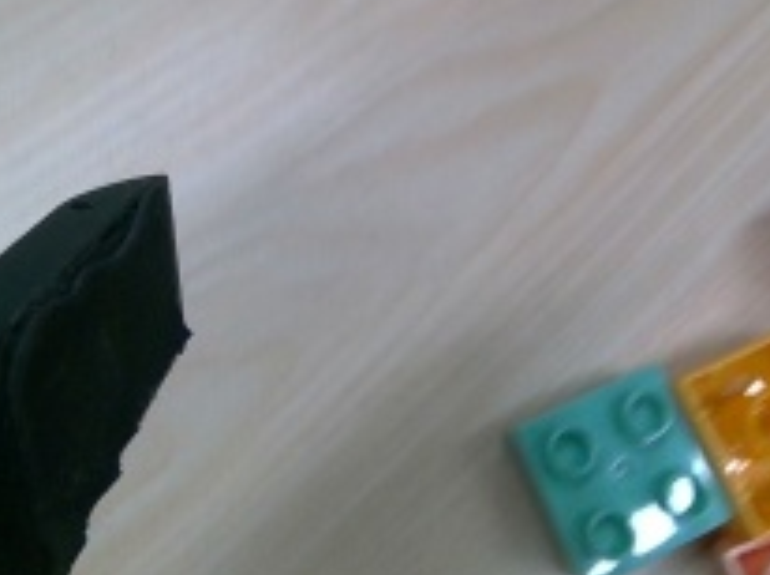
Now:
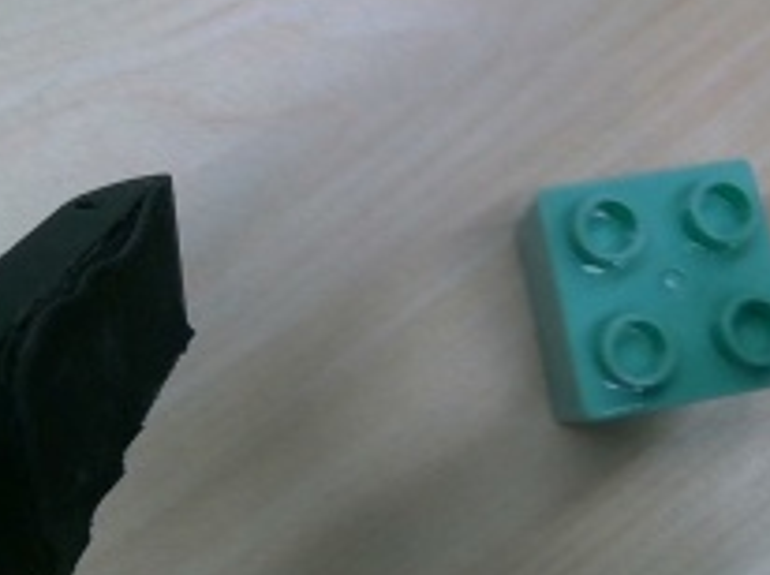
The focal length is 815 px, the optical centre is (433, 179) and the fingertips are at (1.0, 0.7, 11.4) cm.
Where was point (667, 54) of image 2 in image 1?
[546, 270]
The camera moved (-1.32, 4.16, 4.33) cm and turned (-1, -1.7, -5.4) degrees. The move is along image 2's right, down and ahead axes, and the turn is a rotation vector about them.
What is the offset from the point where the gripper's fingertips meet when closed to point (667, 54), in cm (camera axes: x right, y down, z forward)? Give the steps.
Same point in image 1: (546, 270)
Lens distortion: small
With the camera's turn undone = (546, 270) rotated by (1, 1.7, 5.4) degrees = (562, 267)
Disparity in y = 267 - 54 = 213 px
Pixels from centre = 267 - 179 = 88 px
Depth = (focal length · move down - pixels from centre · move ahead) / disparity = (815 · 4.16 - 88 · 4.33) / 213 = (3390.4 - 381.04) / 213 = 3009.36 / 213 = 14.1 cm
Right of the camera = (x - centre x) · depth / focal length = (667 - 433) · 14.1 / 815 = 4.0 cm
Down from the camera = (y - centre y) · depth / focal length = (54 - 179) · 14.1 / 815 = -2.2 cm
Offset = (right, down, depth) - fingertips = (4.0, -2.2, 14.1) - (1.0, 0.7, 11.4) = (3.0, -2.9, 2.7) cm
If I closed now, would that point be between the fingertips? no
